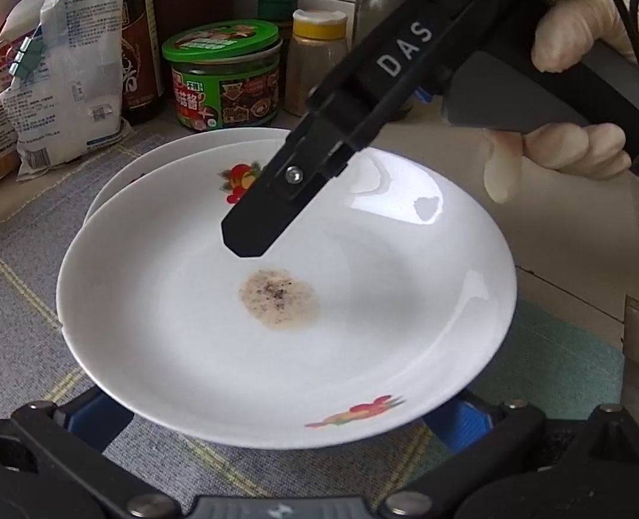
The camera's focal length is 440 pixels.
Q: distance between the spot at pixel (110, 305) and the spot at pixel (429, 485)?
(a) 17.5 cm
(b) 12.2 cm
(b) 12.2 cm
Need depth of the spot at pixel (143, 143) from the camera.
(a) 20.9 cm
(b) 34.5 cm
(c) 12.7 cm
(b) 34.5 cm
In three-dimensional space, how far apart are the spot at pixel (143, 143) and the spot at pixel (515, 238)?
(a) 71.8 cm
(b) 30.7 cm
(c) 109.8 cm
(d) 46.9 cm
(b) 30.7 cm
Depth estimate for the spot at pixel (202, 313), please.
(a) 16.0 cm
(b) 4.0 cm
(c) 8.0 cm
(a) 16.0 cm
